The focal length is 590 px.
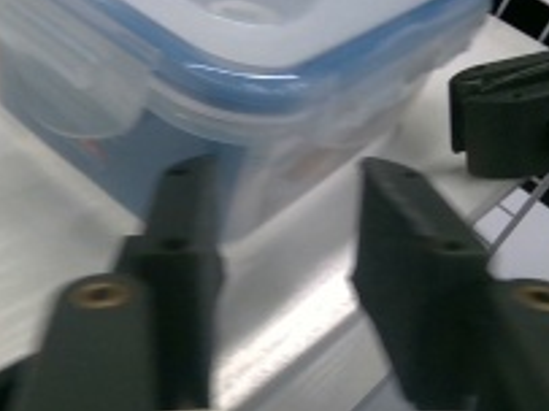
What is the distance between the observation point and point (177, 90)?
0.444 feet

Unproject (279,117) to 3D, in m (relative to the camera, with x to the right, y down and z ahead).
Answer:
(0.001, -0.020, 0.135)

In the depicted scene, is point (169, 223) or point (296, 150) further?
point (296, 150)

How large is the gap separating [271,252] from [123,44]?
0.246 ft

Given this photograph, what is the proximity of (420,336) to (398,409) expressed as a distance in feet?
0.97

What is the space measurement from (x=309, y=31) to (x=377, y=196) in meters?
0.07

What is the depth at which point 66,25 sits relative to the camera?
0.498ft

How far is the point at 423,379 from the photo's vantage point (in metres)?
0.09

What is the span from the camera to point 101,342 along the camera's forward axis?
2.56 inches

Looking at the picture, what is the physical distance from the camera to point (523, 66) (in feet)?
0.56

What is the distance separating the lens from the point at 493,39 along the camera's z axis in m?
0.28

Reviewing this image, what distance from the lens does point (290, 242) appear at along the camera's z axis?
0.18 meters

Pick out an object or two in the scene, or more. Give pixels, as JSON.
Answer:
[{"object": "box", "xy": [217, 6]}]

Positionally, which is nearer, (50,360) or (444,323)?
(50,360)

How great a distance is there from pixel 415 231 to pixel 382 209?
13 millimetres

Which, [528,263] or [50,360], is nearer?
[50,360]

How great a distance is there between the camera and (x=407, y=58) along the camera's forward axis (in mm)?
167

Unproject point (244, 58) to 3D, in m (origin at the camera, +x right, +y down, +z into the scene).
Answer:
(-0.007, -0.034, 0.137)
